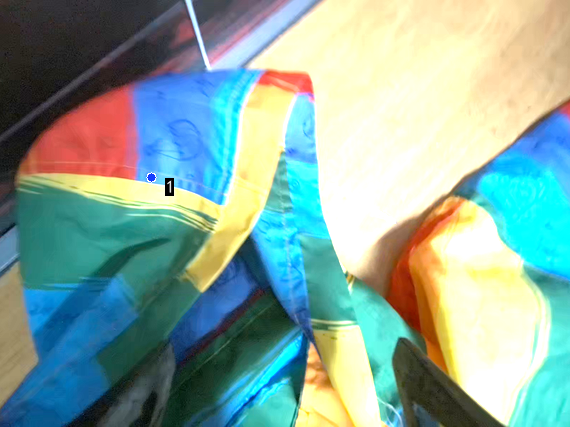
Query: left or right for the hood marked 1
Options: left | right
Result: left
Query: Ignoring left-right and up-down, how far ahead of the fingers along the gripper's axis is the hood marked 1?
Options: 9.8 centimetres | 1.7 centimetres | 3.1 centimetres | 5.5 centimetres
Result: 5.5 centimetres
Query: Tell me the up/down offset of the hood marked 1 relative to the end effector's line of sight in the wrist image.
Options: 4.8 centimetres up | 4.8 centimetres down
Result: 4.8 centimetres up
